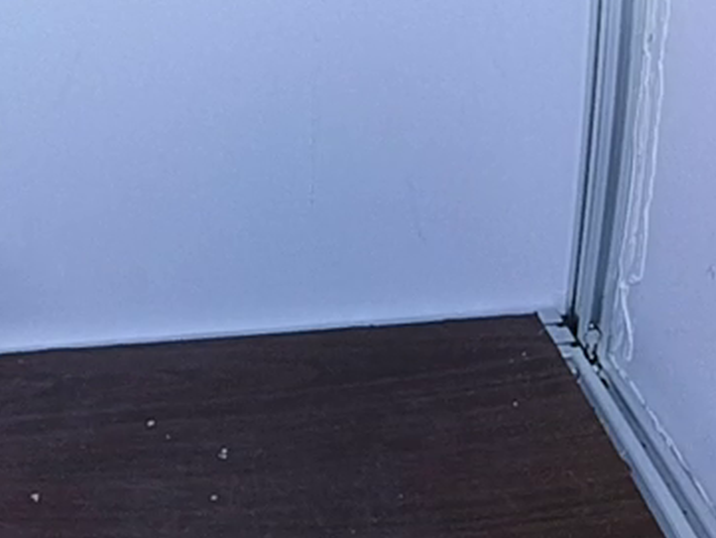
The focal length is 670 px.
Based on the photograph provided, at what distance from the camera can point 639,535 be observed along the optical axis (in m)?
0.286

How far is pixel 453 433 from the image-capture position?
0.371 meters

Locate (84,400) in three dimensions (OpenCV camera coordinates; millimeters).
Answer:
(-183, 83, 417)

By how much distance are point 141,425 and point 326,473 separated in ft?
0.409

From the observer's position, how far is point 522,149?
1.561 feet

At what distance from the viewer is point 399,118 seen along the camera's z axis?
462 mm

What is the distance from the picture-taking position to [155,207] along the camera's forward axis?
1.559ft

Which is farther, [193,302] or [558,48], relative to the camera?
[193,302]

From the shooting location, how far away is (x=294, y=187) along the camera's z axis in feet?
1.566

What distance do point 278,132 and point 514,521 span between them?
0.977ft

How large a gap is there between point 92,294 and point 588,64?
1.338 ft

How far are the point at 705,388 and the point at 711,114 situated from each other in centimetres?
16.8

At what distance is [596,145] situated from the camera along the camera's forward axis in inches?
18.22

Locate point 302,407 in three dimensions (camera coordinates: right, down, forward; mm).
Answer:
(-34, 83, 399)

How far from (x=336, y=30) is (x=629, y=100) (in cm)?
20.8

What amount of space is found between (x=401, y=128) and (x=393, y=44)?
2.33 inches

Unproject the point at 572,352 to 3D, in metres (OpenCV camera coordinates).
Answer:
(0.155, 0.060, 0.468)

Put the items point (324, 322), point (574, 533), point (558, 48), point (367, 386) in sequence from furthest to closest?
point (324, 322), point (558, 48), point (367, 386), point (574, 533)

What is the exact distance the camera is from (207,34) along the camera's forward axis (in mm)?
431

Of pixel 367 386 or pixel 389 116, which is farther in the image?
pixel 389 116

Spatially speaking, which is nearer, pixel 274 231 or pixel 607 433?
pixel 607 433

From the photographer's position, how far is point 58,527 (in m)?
0.311

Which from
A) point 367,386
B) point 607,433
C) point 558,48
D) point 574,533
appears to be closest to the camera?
point 574,533
